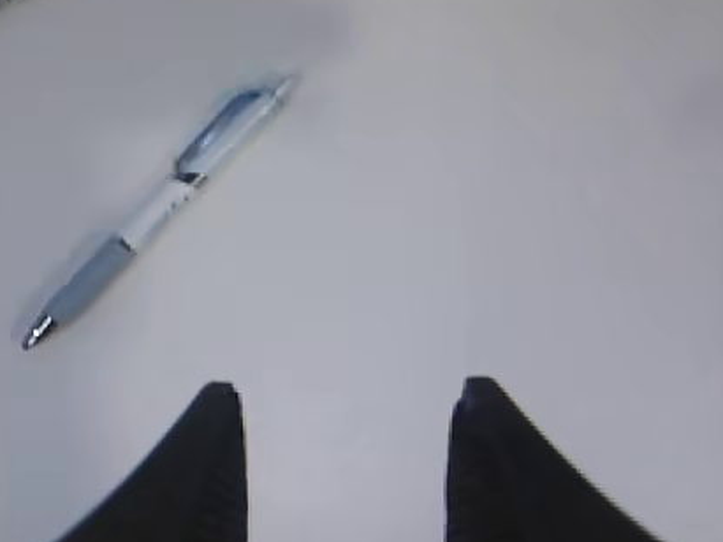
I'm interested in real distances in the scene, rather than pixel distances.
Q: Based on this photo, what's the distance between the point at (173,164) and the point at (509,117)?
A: Approximately 14.3 centimeters
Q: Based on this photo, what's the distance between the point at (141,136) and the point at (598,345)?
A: Approximately 21.2 centimeters
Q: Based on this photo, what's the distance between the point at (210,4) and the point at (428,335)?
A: Approximately 16.3 centimeters
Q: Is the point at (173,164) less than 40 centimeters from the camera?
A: Yes
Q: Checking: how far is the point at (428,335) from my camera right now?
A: Approximately 36.6 centimeters
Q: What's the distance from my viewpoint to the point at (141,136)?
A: Approximately 34.1 centimeters
